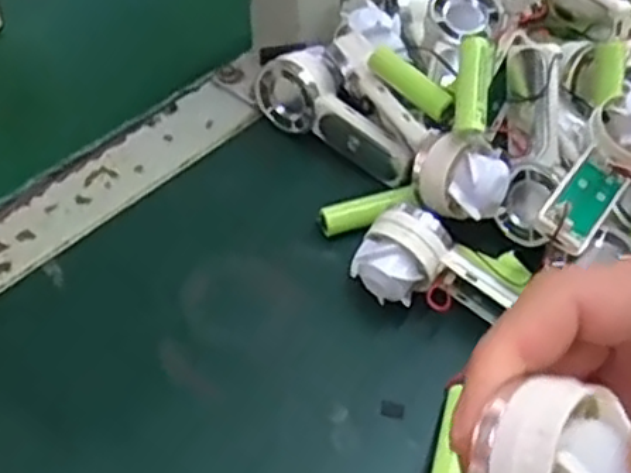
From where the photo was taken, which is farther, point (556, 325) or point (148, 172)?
point (148, 172)

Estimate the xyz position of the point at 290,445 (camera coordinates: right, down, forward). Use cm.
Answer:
(-1.0, 8.7, 36.1)

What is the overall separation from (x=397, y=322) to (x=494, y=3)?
0.179 meters

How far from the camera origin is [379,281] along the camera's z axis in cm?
38.9

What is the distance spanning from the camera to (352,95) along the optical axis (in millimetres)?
452

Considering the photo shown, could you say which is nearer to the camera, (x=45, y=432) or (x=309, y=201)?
(x=45, y=432)

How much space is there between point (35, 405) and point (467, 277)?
0.633ft

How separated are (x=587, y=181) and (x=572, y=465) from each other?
22.9 centimetres

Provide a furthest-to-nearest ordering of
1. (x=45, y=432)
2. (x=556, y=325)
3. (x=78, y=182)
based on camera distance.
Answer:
(x=78, y=182) → (x=45, y=432) → (x=556, y=325)

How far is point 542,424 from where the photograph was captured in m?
0.178

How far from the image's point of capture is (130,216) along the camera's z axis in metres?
0.437

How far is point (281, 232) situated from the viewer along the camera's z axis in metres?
0.434

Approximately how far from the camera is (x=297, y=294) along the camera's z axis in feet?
1.341

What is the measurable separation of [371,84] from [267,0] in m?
0.082

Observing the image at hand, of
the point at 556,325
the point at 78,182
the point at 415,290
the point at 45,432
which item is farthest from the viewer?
the point at 78,182

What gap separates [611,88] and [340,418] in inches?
8.26

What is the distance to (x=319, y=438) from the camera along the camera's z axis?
14.35 inches

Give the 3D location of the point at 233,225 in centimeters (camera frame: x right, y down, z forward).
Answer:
(-4.0, -0.5, 43.4)

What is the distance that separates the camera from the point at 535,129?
41.3 cm

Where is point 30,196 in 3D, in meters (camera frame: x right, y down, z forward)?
(-0.144, -0.020, 0.454)

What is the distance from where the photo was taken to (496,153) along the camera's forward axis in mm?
407

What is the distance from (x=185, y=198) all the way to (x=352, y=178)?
86 mm

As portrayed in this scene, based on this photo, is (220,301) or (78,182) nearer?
(220,301)
